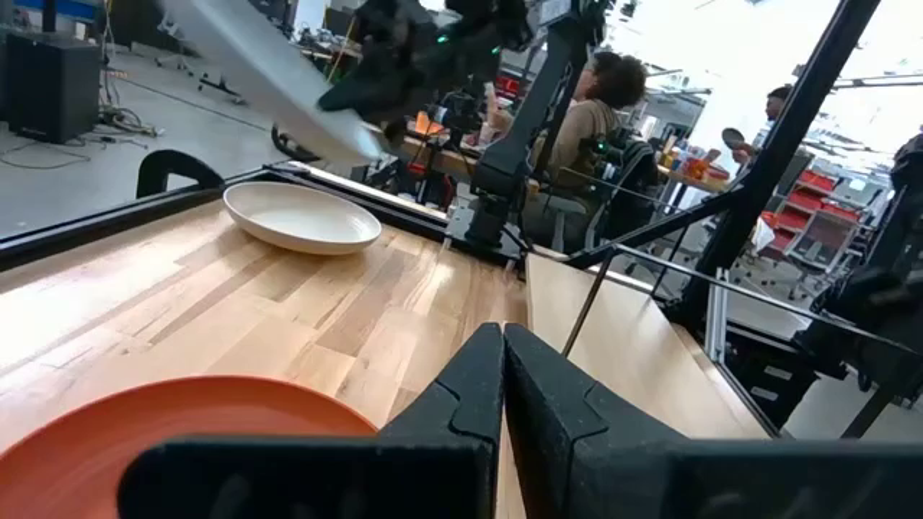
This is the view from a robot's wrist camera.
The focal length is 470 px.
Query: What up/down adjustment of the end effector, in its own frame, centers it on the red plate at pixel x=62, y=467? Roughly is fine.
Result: 12 cm down
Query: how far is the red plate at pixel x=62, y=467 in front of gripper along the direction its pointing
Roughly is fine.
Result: approx. 8 cm
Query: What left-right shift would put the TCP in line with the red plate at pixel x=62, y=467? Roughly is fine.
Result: 21 cm to the left
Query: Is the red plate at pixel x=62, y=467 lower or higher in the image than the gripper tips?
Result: lower
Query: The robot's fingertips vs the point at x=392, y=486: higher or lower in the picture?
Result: higher
